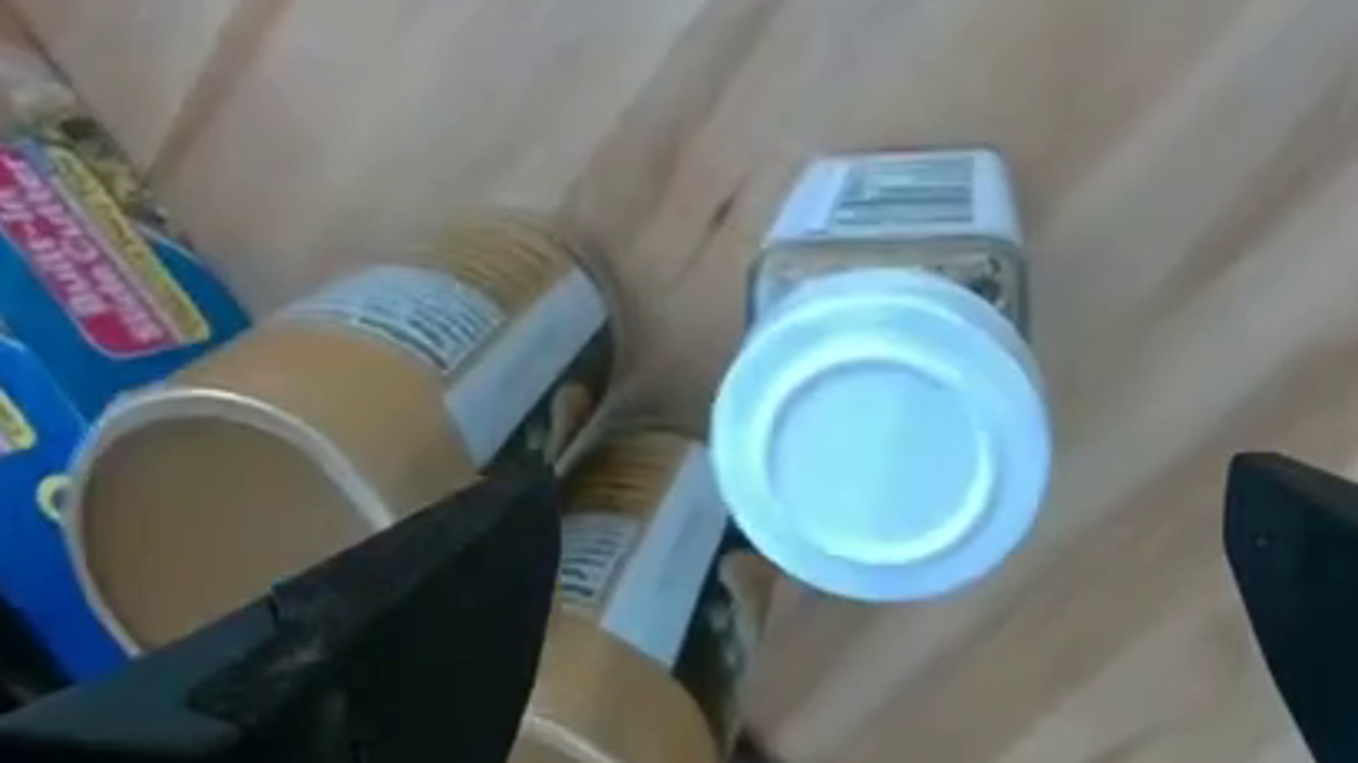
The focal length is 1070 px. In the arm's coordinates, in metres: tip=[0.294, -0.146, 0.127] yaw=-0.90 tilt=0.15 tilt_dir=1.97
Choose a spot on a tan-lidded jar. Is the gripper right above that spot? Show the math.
Tan-lidded jar: pixel (424, 374)
Spot straight below the gripper: (893, 399)
Gap right in the image ≈ -0.077 m
Gap up in the image ≈ -0.012 m (measured parallel to the ground, though from here the point appears above the landing spot)
Image right, in the arm's axes = (cos(yaw), sin(yaw)) = (cos(-0.90), sin(-0.90)) = (0.622, -0.783)
Image up, in the arm's axes = (-sin(yaw), cos(yaw)) = (0.783, 0.622)
Move = gap right * image right + gap up * image up = -0.077 * (0.622, -0.783) + (-0.012) * (0.783, 0.622) = (-0.057, 0.053) m
Target = tip + move = (0.294, -0.146) + (-0.057, 0.053) = (0.237, -0.093) m
Distance to move = sqrt((-0.057)^2 + 0.053^2) = 0.078 m
Lined up (within 0.02 m)? 0.078 >= 0.02, so no
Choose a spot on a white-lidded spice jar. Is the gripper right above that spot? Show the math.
White-lidded spice jar: pixel (880, 404)
Spot straight below the gripper: (893, 399)
Gap right in the image ≈ -0.001 m
Gap up in the image ≈ -0.002 m
Image right, in the arm's axes = (cos(yaw), sin(yaw)) = (cos(-0.90), sin(-0.90)) = (0.622, -0.783)
Image up, in the arm's axes = (-sin(yaw), cos(yaw)) = (0.783, 0.622)
Move = gap right * image right + gap up * image up = -0.001 * (0.622, -0.783) + (-0.002) * (0.783, 0.622) = (-0.002, 0.000) m
Target = tip + move = (0.294, -0.146) + (-0.002, 0.000) = (0.292, -0.146) m
Distance to move = sqrt((-0.002)^2 + 0.000^2) = 0.002 m
Lined up (within 0.02 m)? 0.002 < 0.02, so yes
